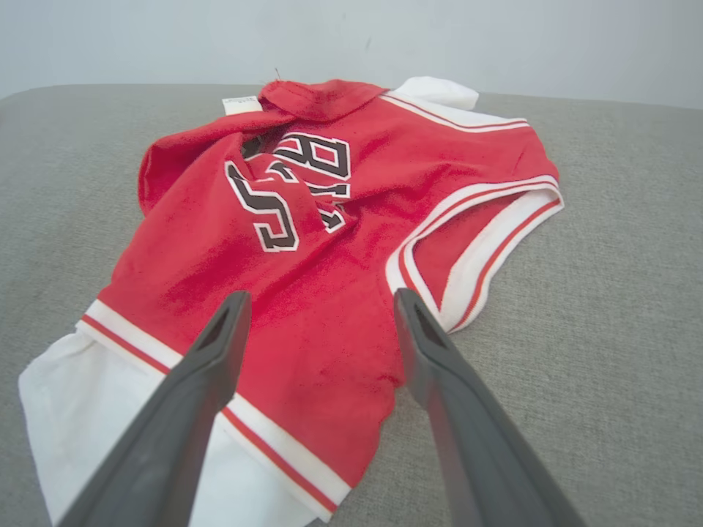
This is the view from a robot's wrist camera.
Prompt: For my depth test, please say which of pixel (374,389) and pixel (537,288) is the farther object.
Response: Between pixel (374,389) and pixel (537,288), the more distant from the lens is pixel (537,288).

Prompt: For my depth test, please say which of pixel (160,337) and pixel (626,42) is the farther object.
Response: Between pixel (160,337) and pixel (626,42), the more distant from the lens is pixel (626,42).

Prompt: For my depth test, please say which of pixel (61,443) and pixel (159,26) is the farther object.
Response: Between pixel (61,443) and pixel (159,26), the more distant from the lens is pixel (159,26).

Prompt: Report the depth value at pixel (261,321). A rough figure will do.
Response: From the lens, pixel (261,321) is about 190mm away.

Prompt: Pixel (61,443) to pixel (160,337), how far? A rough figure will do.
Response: In the real scene, pixel (61,443) and pixel (160,337) are separated by 70mm, point to point.

